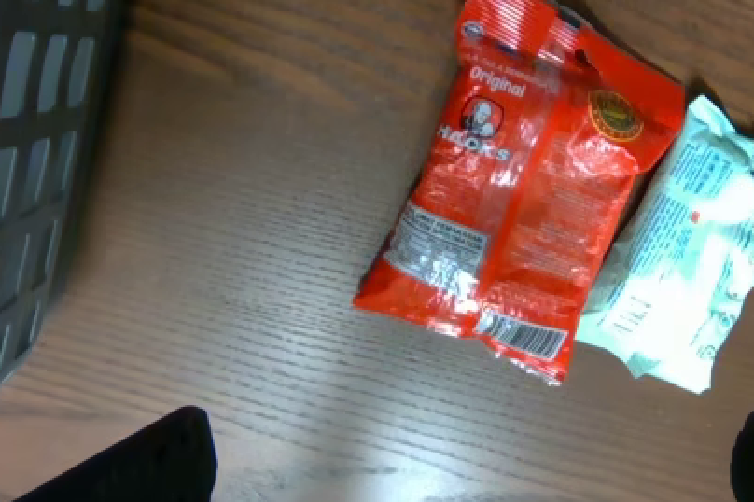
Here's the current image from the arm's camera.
<question>What horizontal direction, left or right, takes the pale green packet at x=723, y=215 to the red snack bag at x=562, y=118 in this picture?</question>
<answer>left</answer>
<question>To head to the red snack bag at x=562, y=118, should the pale green packet at x=723, y=215 move down or up in the image?</question>
<answer>up</answer>
